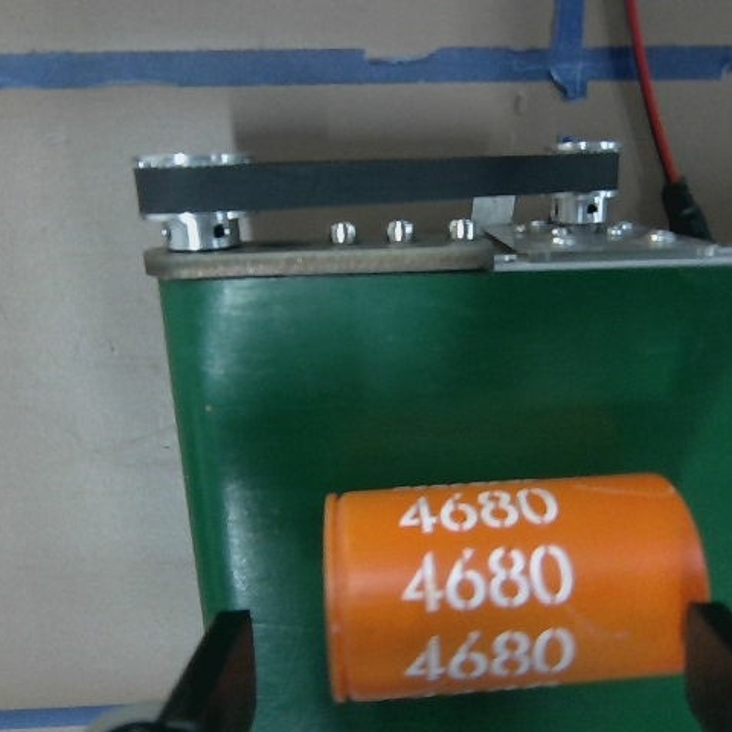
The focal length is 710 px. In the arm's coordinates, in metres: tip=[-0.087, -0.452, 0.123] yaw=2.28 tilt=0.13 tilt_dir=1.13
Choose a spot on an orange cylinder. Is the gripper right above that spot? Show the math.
Orange cylinder: pixel (561, 580)
Where the gripper would land: (463, 622)
Offset right in the picture ≈ 0.021 m
Offset up in the picture ≈ 0.011 m
Picture right, in the arm's axes = (cos(yaw), sin(yaw)) = (cos(2.28), sin(2.28)) = (-0.651, 0.759)
Picture up, in the arm's axes = (-sin(yaw), cos(yaw)) = (-0.759, -0.651)
Move = offset right * picture right + offset up * picture up = 0.021 * (-0.651, 0.759) + 0.011 * (-0.759, -0.651) = (-0.022, 0.009) m
Target = tip + move = (-0.087, -0.452) + (-0.022, 0.009) = (-0.109, -0.443) m
Length of the move = sqrt((-0.022)^2 + 0.009^2) = 0.024 m
Lined up (within 0.02 m)? 0.024 >= 0.02, so no
